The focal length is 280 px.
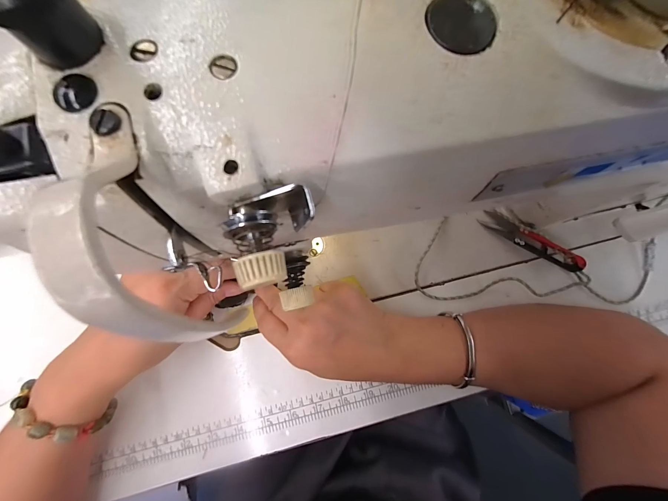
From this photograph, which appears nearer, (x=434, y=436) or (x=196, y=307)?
(x=196, y=307)

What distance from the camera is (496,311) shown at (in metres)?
0.242

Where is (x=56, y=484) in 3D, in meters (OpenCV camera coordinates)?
(-0.213, 0.179, 0.216)

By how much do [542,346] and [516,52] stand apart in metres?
0.233

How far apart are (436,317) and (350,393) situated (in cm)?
11.4

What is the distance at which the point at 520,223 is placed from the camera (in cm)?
29.2

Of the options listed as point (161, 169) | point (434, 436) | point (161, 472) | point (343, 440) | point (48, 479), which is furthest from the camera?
point (434, 436)

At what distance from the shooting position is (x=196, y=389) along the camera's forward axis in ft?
0.898

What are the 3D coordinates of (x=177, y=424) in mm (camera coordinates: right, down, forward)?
(-149, 166, 267)

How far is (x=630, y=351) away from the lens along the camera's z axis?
0.220 meters

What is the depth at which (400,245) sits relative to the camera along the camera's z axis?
0.989ft

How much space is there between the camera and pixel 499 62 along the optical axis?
8.4 centimetres

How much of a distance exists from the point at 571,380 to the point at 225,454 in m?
0.304

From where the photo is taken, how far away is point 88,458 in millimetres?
242

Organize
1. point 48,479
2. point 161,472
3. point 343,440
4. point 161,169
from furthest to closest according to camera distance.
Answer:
point 343,440 > point 161,472 > point 48,479 > point 161,169

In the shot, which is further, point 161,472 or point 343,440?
point 343,440

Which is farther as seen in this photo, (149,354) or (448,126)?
(149,354)

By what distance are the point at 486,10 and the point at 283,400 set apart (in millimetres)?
304

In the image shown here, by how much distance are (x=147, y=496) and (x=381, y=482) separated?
49.7 centimetres

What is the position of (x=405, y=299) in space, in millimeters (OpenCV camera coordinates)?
(74, 50, 291)

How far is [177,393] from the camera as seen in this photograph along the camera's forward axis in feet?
0.893

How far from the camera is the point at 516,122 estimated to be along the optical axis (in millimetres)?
88

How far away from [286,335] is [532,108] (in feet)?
0.665
